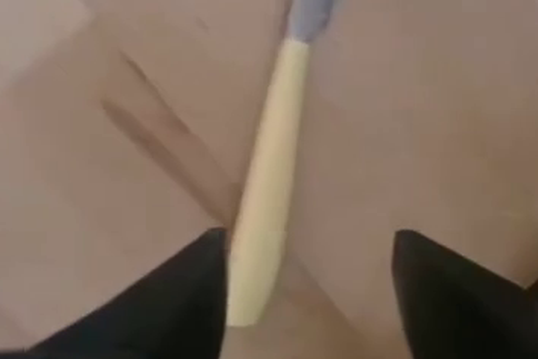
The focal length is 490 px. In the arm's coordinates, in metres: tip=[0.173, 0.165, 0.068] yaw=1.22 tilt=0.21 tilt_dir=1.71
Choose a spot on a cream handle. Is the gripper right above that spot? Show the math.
Cream handle: pixel (265, 196)
Going straight down, the gripper lands at: (254, 154)
Offset right in the image ≈ 0.004 m
Offset up in the image ≈ -0.018 m
Image right, in the arm's axes = (cos(yaw), sin(yaw)) = (cos(1.22), sin(1.22)) = (0.344, 0.939)
Image up, in the arm's axes = (-sin(yaw), cos(yaw)) = (-0.939, 0.344)
Move = offset right × image right + offset up × image up = 0.004 × (0.344, 0.939) + (-0.018) × (-0.939, 0.344) = (0.018, -0.002) m
Target = tip + move = (0.173, 0.165) + (0.018, -0.002) = (0.191, 0.163) m
Distance to move = √(0.018² + (-0.002)²) = 0.018 m
Lined up (within 0.02 m)? 0.018 < 0.02, so yes
